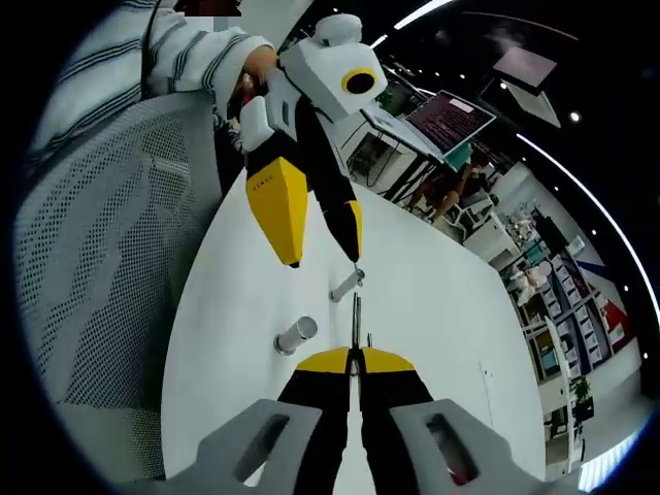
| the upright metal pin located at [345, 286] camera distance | 269 millimeters |
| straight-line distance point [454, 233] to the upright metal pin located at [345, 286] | 3541 millimeters |
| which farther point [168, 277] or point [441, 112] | point [441, 112] |
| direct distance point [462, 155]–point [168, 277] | 1965 millimeters |
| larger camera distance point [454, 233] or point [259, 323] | point [454, 233] |
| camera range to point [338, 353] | 103 millimeters |
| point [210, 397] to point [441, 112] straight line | 915 millimeters |
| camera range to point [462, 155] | 1506 millimeters |
